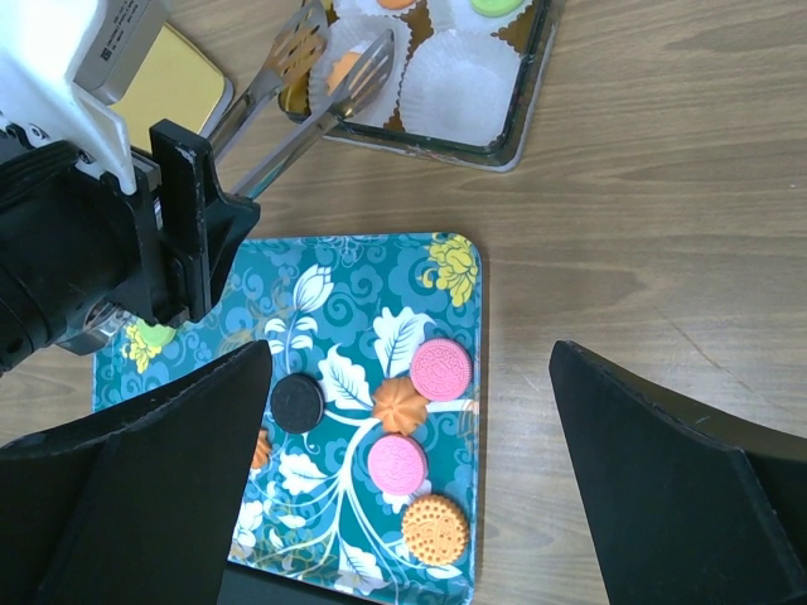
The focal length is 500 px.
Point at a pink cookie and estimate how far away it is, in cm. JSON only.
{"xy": [396, 463], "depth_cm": 35.8}
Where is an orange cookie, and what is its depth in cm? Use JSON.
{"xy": [435, 530], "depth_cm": 34.3}
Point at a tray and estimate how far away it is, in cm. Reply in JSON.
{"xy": [343, 308], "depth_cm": 38.4}
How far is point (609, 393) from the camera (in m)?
0.11
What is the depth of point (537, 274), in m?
0.33
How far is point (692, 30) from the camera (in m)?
0.30
